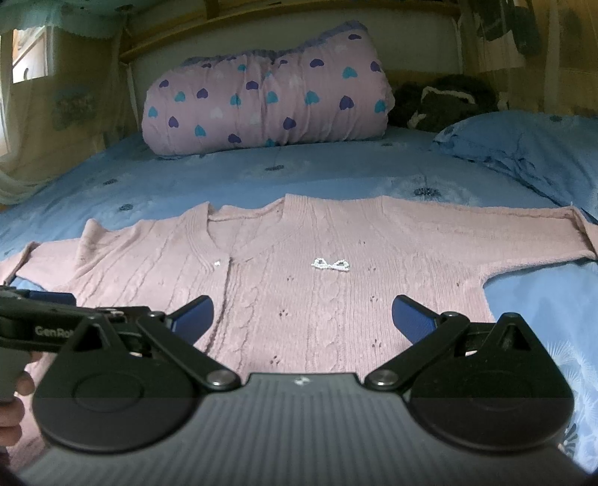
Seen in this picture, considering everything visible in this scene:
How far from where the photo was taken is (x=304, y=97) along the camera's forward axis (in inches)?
29.36

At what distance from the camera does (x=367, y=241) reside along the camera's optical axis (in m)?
0.306

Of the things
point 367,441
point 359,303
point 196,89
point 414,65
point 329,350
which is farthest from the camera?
point 414,65

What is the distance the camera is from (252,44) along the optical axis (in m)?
1.163

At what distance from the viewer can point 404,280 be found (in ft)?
0.789

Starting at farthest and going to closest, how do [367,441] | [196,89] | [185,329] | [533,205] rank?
[196,89] → [533,205] → [185,329] → [367,441]

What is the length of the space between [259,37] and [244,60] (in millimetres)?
502

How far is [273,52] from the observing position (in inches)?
34.82

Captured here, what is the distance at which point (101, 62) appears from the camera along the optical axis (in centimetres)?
101.3

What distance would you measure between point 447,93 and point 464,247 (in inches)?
38.68

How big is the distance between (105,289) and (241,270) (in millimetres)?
177

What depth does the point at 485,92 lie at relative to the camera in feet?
2.842

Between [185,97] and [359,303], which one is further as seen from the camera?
[185,97]

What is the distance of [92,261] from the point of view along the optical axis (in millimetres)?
307

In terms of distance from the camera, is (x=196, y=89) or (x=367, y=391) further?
(x=196, y=89)

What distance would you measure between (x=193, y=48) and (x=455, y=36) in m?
1.391

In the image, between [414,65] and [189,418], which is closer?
[189,418]

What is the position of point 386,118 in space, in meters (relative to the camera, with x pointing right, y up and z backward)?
(0.257, 0.348, -0.777)

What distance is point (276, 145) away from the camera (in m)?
0.860

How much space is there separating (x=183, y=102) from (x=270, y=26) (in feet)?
2.336

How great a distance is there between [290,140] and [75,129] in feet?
3.717

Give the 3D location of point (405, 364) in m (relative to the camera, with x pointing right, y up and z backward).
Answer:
(0.026, -0.033, -0.060)

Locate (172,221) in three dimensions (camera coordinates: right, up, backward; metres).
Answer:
(-0.202, 0.016, -0.399)
